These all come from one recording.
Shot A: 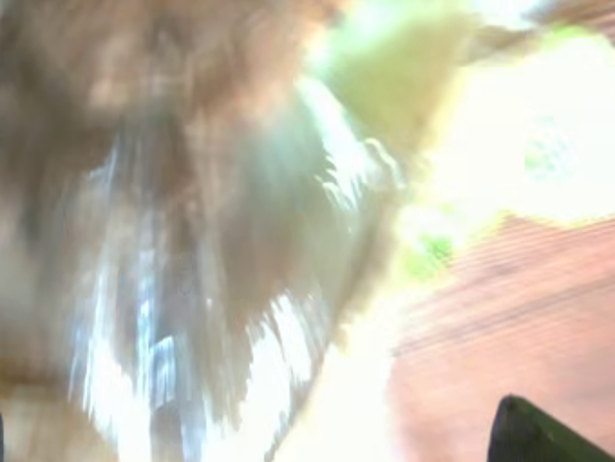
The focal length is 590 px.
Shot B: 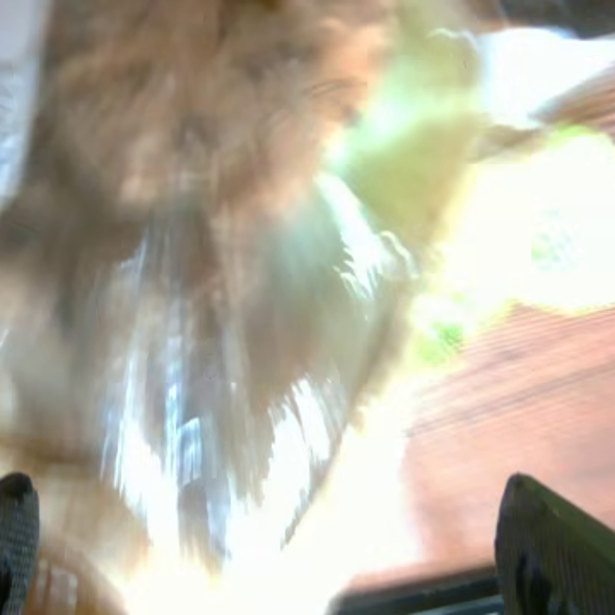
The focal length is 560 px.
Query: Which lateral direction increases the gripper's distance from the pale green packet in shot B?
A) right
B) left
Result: B) left
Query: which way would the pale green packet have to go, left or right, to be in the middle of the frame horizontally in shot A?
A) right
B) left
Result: B) left
